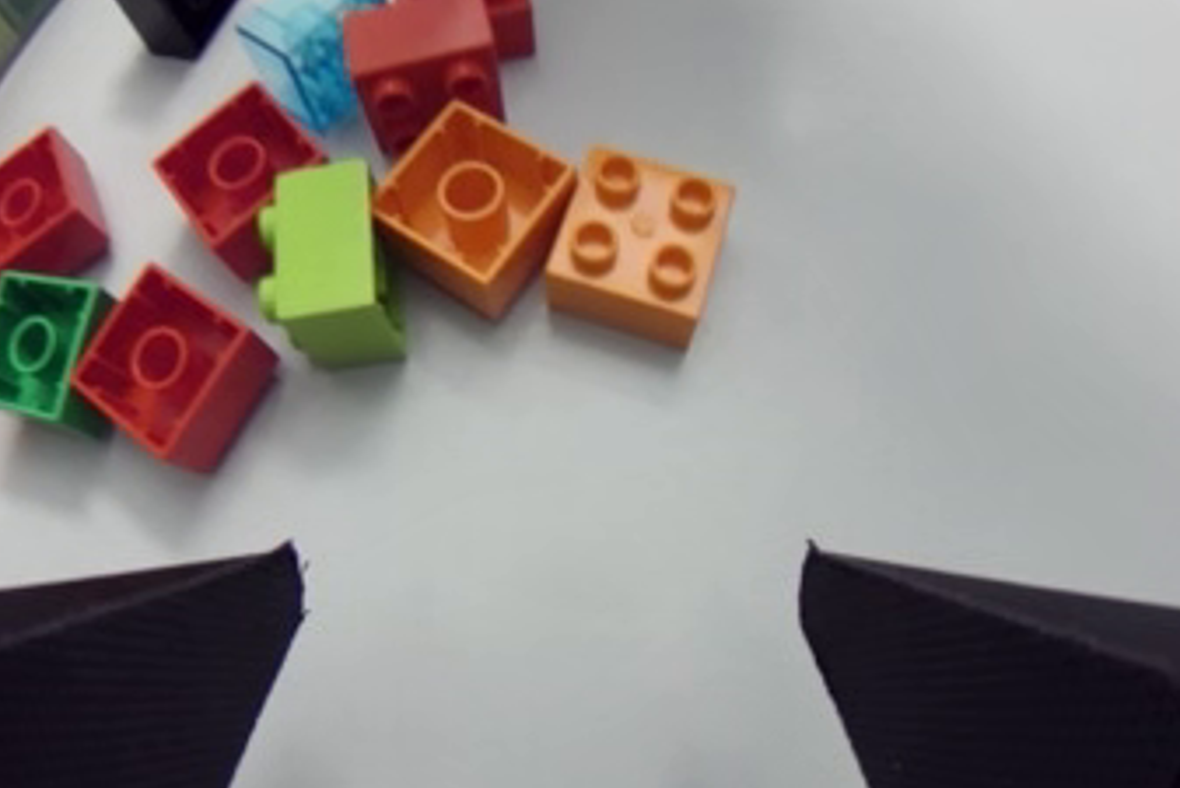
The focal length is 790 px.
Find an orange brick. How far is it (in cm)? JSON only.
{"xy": [646, 218], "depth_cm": 15.7}
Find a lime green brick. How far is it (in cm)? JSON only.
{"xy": [327, 285], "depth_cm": 14.1}
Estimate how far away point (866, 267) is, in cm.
17.3
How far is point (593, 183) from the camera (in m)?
0.159
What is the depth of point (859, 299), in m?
0.170
